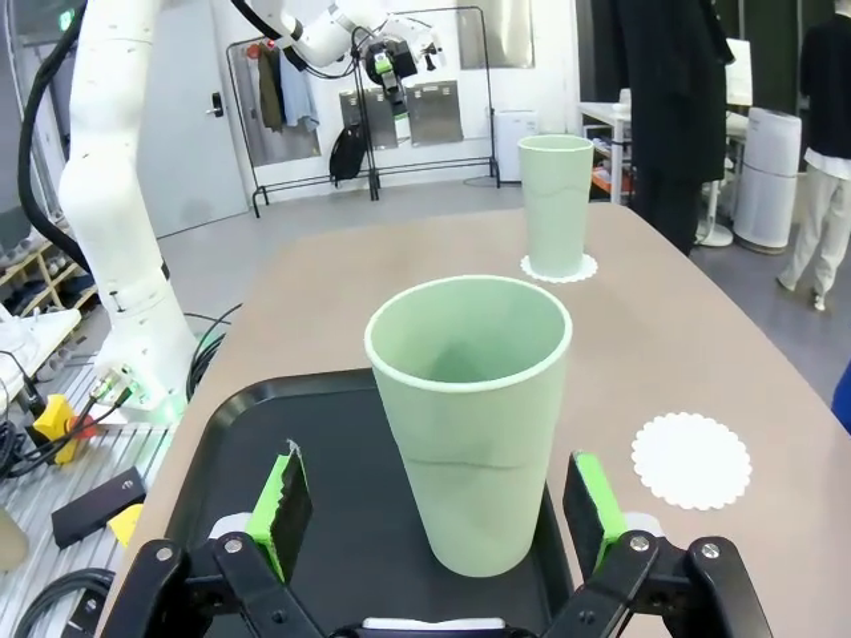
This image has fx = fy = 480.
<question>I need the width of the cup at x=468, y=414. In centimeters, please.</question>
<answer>7.1 cm</answer>
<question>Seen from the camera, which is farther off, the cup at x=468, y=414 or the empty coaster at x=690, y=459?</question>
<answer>the empty coaster</answer>
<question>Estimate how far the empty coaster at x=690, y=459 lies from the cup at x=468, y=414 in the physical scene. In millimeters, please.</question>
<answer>234 mm</answer>
